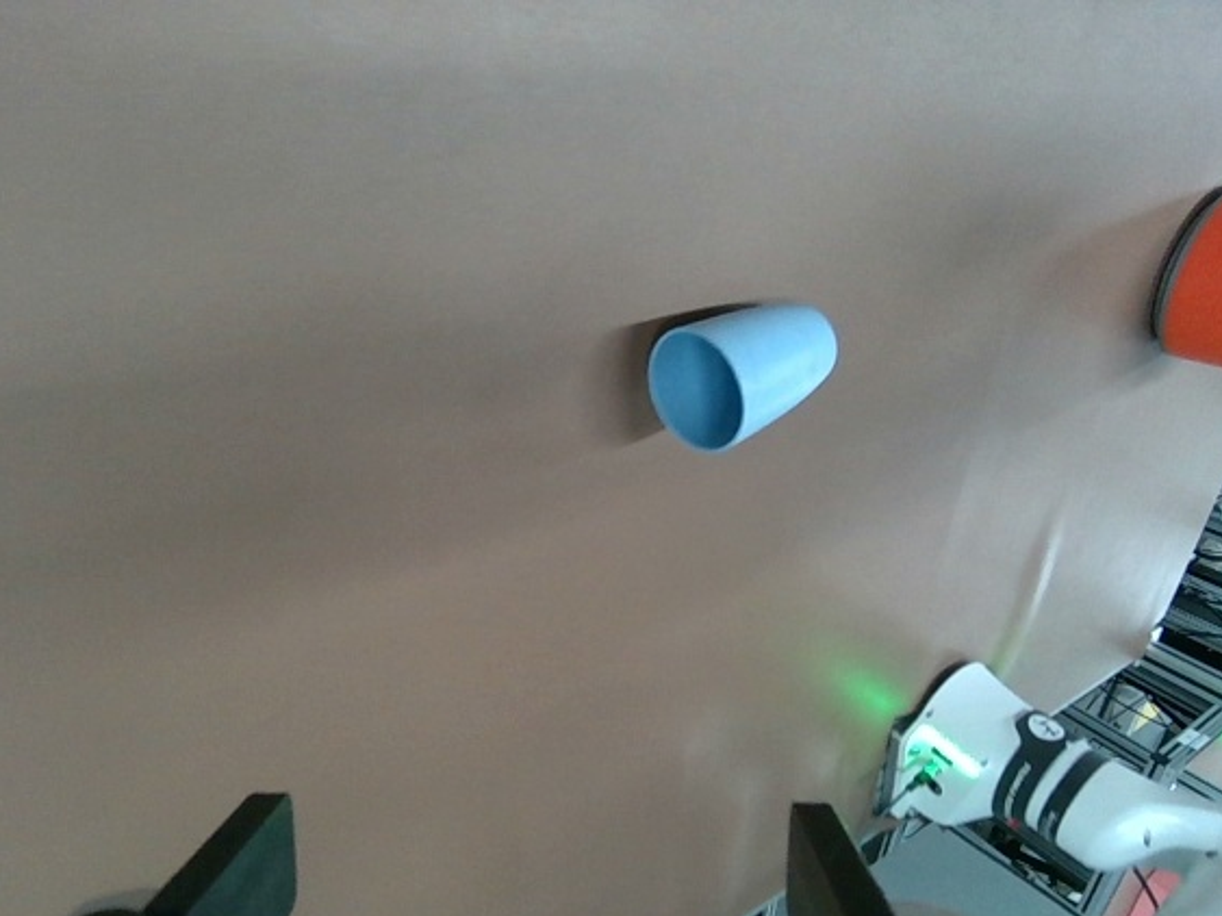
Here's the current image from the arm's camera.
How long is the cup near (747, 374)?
roughly 12.3cm
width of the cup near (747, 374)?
roughly 7.1cm
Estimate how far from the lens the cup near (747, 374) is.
roughly 47.2cm
